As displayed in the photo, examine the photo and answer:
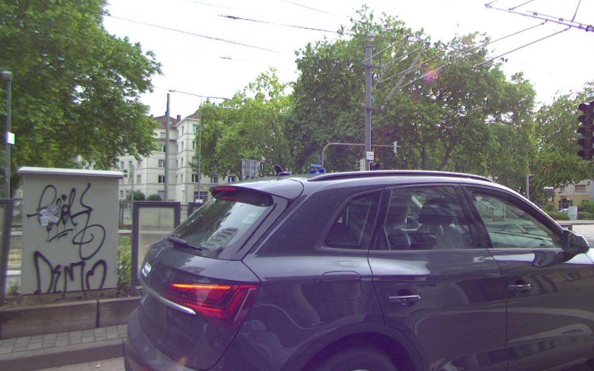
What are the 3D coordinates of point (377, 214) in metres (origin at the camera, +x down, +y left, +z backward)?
(0.16, -0.47, -2.44)

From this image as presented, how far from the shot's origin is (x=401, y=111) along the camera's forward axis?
34848mm

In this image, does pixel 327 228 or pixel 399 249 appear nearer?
pixel 327 228

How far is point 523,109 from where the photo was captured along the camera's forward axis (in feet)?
130

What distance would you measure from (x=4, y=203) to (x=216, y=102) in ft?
214

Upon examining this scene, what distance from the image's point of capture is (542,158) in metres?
71.9

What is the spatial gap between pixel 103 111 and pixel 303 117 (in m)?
20.5

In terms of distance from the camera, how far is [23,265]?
411 centimetres

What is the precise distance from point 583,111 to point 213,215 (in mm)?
10101

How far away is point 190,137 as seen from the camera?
8164 cm

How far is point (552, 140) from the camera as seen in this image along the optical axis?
71.8 m

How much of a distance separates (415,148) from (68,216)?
51.1 meters

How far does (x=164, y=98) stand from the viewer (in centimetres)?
3224

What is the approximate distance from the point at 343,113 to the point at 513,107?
56.2 feet

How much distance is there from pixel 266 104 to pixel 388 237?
162 feet

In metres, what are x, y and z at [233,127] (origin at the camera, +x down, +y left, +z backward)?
(-7.23, 8.06, -55.81)

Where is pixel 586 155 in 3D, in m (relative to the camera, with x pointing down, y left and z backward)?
(-0.68, -6.91, -9.63)

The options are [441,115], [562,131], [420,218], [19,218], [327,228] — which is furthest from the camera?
[562,131]

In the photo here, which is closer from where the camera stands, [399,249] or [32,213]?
[399,249]

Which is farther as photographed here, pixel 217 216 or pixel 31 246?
pixel 31 246

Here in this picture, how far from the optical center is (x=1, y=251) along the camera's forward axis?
13.5 ft

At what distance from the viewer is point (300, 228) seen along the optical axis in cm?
220

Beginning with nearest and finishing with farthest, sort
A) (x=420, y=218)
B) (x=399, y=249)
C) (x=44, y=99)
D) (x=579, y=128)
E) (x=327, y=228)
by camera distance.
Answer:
1. (x=327, y=228)
2. (x=420, y=218)
3. (x=399, y=249)
4. (x=579, y=128)
5. (x=44, y=99)
